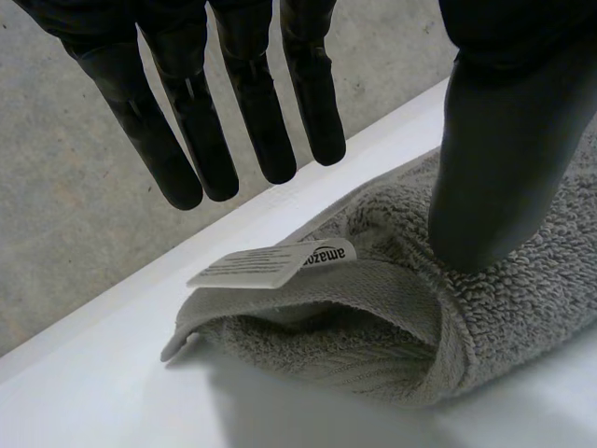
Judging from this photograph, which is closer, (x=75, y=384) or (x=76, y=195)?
(x=75, y=384)

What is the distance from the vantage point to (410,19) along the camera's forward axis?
0.721 meters

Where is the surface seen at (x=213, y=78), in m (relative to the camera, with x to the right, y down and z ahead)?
(-0.141, -0.242, 0.594)

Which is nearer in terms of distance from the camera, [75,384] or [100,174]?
[75,384]

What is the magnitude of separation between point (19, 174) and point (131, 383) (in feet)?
1.371

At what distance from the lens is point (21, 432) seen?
27.2cm

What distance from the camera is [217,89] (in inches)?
23.59

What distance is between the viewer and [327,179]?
501 mm

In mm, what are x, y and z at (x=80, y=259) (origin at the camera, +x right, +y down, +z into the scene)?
(-333, 49, 553)

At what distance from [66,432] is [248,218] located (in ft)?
1.091

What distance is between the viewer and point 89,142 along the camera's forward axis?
21.17 inches

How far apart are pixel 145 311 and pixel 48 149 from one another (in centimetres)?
31.2

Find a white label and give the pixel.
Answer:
[271,267]

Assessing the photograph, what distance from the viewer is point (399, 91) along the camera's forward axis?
2.403 feet

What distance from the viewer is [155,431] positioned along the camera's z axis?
0.196 meters

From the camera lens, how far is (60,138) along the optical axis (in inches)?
20.59

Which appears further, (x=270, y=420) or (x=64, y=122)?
(x=64, y=122)

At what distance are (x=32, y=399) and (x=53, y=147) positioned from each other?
1.157ft
